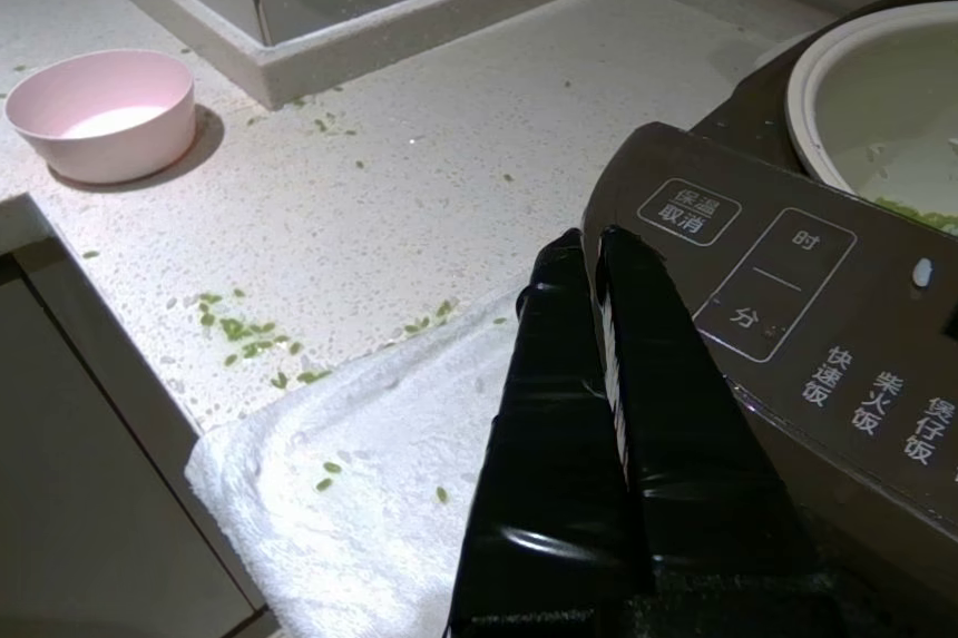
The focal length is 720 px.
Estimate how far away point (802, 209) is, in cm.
17.9
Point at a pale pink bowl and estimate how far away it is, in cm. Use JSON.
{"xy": [99, 111], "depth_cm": 53.2}
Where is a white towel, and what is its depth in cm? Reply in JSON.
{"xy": [346, 549], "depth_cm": 30.6}
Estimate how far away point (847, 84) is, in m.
0.313
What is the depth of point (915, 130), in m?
0.360
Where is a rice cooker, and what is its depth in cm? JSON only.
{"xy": [906, 226], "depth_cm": 17.3}
